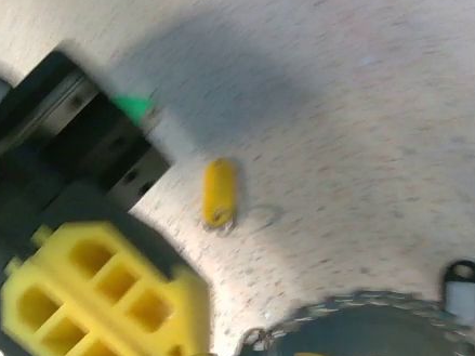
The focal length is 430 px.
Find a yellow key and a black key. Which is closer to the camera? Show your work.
Yellow key: at (218, 192), depth ≈ 28.5 cm
Black key: at (463, 289), depth ≈ 21.5 cm
Depths: 21.5 < 28.5
Answer: black key
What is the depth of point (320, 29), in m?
0.296
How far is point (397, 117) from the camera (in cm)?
25.5
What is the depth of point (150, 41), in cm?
36.3
